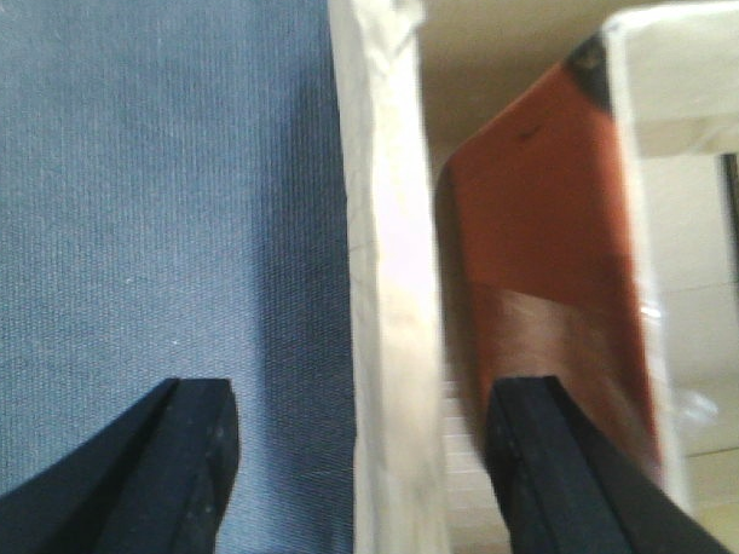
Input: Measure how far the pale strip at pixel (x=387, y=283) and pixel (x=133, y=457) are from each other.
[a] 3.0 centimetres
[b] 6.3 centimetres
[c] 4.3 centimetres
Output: [c] 4.3 centimetres
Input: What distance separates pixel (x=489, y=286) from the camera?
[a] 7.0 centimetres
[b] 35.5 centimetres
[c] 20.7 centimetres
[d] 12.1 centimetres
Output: [c] 20.7 centimetres
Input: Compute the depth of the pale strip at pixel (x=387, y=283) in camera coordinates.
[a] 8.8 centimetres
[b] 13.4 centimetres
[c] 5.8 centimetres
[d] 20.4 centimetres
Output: [a] 8.8 centimetres
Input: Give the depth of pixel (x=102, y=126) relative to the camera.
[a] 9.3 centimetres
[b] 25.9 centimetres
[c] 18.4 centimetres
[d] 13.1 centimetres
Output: [b] 25.9 centimetres
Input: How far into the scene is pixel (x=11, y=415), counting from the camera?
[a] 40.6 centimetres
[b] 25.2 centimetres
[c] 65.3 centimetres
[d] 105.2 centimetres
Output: [b] 25.2 centimetres
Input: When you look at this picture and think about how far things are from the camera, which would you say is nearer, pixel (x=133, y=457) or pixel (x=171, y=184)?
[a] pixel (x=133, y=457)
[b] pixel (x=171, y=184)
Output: [a] pixel (x=133, y=457)
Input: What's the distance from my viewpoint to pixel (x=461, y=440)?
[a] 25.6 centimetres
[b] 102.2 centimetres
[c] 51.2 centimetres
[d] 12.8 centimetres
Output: [a] 25.6 centimetres
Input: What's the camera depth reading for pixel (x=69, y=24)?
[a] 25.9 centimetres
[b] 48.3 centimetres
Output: [a] 25.9 centimetres
